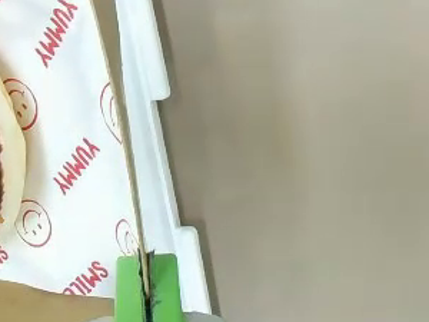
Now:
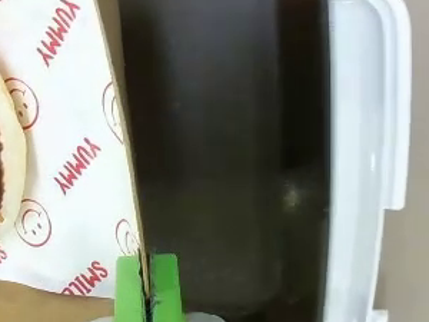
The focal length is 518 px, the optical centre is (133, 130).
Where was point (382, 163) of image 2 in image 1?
[141, 34]
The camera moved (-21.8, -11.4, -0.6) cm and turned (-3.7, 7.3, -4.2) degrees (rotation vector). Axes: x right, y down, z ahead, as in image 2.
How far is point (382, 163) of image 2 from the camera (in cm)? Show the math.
In image 1: (141, 34)
Lens distortion: too large to triangulate
Estimated depth ≈ 35.2 cm
